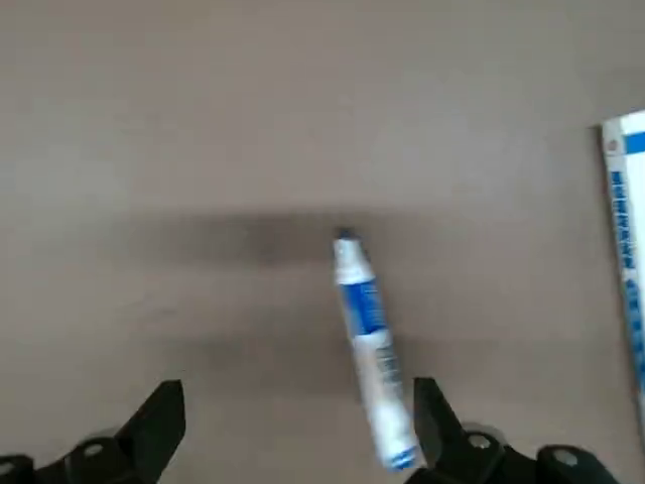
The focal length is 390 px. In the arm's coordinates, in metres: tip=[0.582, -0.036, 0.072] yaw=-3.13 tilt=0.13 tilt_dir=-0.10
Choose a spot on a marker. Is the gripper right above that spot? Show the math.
Marker: pixel (372, 348)
Going straight down, the gripper lands at: (324, 327)
Offset right in the image ≈ 0.027 m
Offset up in the image ≈ -0.009 m
Image right, in the arm's axes = (cos(yaw), sin(yaw)) = (cos(-3.13), sin(-3.13)) = (-1.000, -0.012)
Image up, in the arm's axes = (-sin(yaw), cos(yaw)) = (0.012, -1.000)
Move = offset right · image right + offset up · image up = 0.027 · (-1.000, -0.012) + (-0.009) · (0.012, -1.000) = (-0.027, 0.009) m
Goal = tip + move = (0.582, -0.036) + (-0.027, 0.009) = (0.555, -0.027) m
Distance to move = √((-0.027)² + 0.009²) = 0.028 m
Lined up (within 0.02 m)? 0.028 ≥ 0.02, so no
